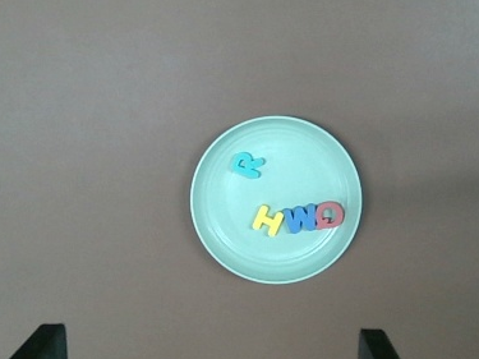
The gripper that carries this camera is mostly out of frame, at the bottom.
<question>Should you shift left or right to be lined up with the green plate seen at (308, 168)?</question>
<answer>right</answer>
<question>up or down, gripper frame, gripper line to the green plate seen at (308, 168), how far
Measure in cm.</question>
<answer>up by 2.3</answer>
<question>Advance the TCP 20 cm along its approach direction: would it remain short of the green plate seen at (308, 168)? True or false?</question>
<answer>True.</answer>
